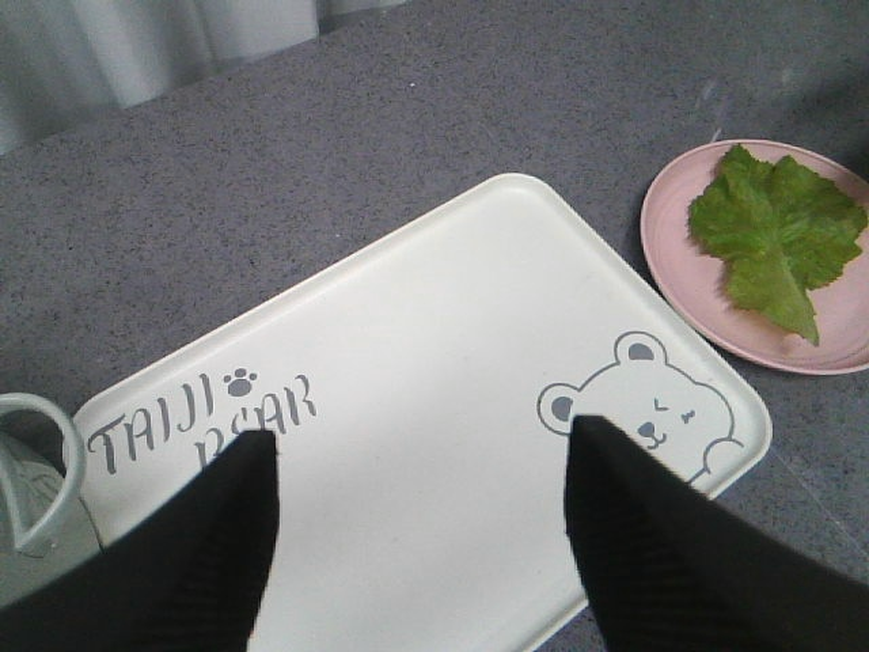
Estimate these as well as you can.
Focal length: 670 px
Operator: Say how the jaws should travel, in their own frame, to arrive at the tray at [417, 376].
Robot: Right: 4 mm / down: 137 mm / forward: 284 mm.
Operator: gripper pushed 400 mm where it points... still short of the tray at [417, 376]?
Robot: No.
